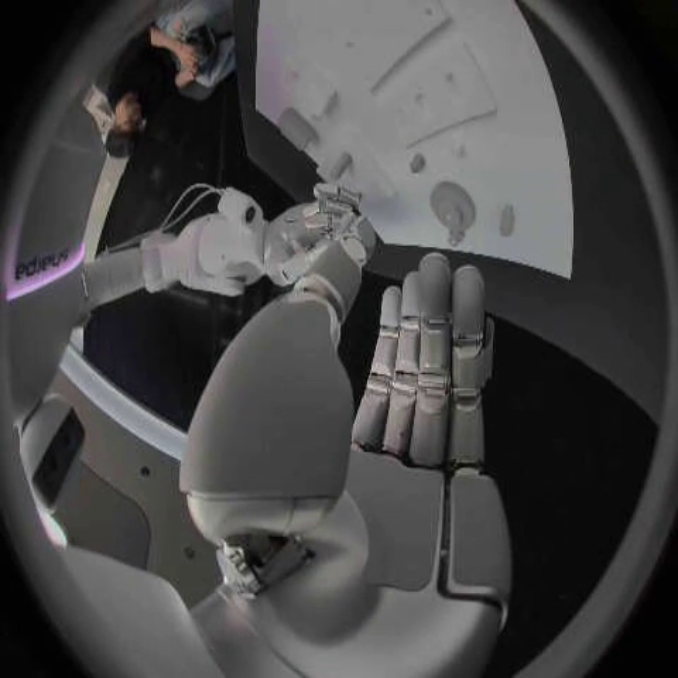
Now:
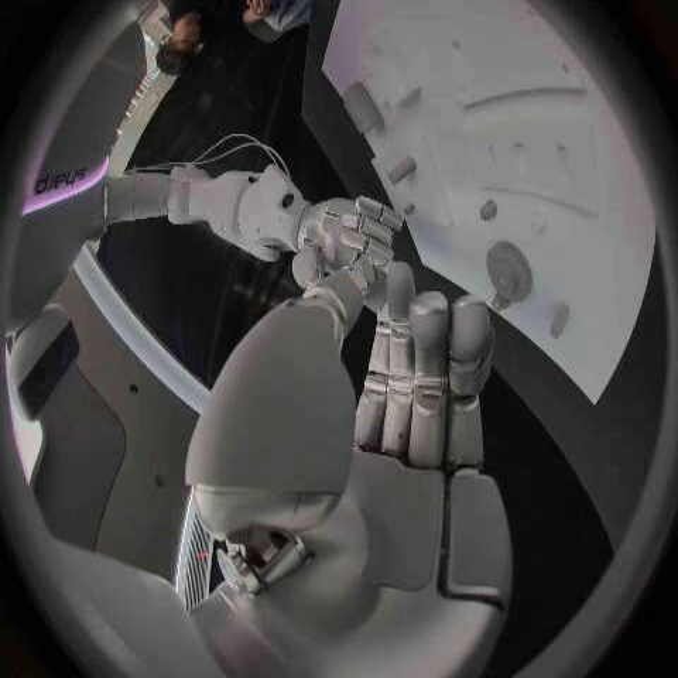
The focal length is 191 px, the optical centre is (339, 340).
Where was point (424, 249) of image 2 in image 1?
[380, 227]
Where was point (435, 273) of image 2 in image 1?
[397, 245]
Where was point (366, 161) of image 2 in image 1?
[312, 173]
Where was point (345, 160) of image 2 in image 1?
[293, 180]
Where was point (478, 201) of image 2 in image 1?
[407, 160]
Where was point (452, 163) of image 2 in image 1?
[378, 140]
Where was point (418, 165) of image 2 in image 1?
[353, 156]
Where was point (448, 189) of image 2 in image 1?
[382, 164]
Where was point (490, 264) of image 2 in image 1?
[436, 210]
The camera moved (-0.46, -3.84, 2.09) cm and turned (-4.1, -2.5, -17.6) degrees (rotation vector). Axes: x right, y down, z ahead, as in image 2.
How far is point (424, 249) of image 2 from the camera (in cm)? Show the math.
Same point in image 1: (380, 227)
Lens distortion: too large to triangulate
Depth: about 37.8 cm
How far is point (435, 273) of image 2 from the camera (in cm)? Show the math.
Same point in image 1: (397, 245)
Lens distortion: too large to triangulate
Depth: about 39.9 cm
